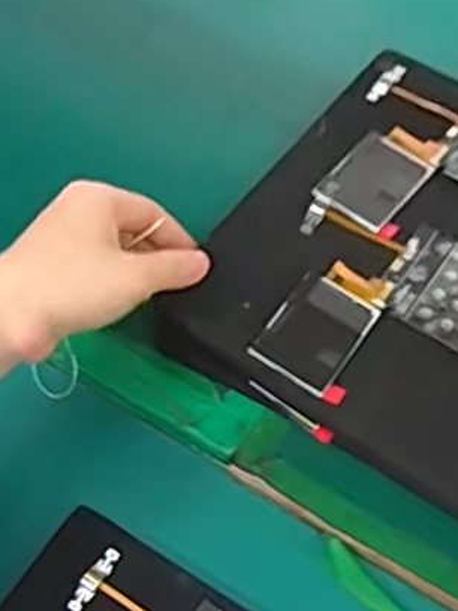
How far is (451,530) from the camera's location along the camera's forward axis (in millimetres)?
441

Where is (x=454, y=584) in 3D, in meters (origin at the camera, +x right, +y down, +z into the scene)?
(0.110, 0.137, 0.434)

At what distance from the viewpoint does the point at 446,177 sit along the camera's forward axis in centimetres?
54.0

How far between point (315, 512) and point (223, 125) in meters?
0.410

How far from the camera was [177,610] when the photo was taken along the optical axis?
0.424 metres

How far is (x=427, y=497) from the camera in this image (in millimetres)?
447

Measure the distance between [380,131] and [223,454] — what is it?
0.221m

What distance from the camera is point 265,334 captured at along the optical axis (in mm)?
465

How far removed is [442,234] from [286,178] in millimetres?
92

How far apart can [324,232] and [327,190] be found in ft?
0.097

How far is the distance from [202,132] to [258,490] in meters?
0.406

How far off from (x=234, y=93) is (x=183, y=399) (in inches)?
14.25

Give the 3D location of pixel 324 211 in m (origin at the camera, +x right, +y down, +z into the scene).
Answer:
(0.052, -0.050, 0.514)

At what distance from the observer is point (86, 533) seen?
44.9cm

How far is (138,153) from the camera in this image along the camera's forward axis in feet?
2.742

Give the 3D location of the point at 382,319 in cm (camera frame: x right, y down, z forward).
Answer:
(7.9, 0.8, 47.7)

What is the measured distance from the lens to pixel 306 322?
47.1 cm

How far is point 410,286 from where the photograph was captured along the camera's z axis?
49.0 centimetres
